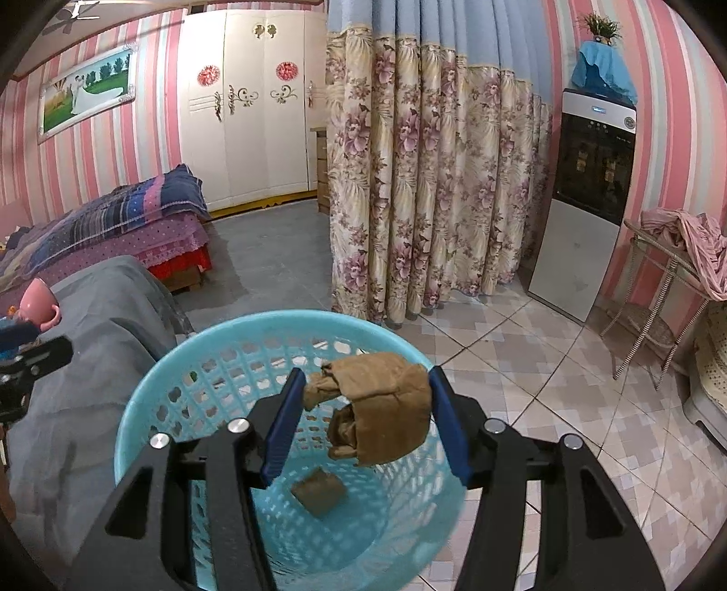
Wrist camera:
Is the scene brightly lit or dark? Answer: Brightly lit
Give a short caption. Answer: Gripper holding a brown wad over a basket
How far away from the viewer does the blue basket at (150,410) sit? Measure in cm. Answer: Around 16.5 centimeters.
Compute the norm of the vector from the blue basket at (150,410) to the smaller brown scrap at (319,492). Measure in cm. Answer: 22.7 centimeters or so.
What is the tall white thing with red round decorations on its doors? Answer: A wardrobe
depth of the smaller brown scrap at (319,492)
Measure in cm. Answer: The smaller brown scrap at (319,492) sits about 28.5 centimeters away.
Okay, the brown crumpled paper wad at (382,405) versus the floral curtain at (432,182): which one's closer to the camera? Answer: That would be the brown crumpled paper wad.
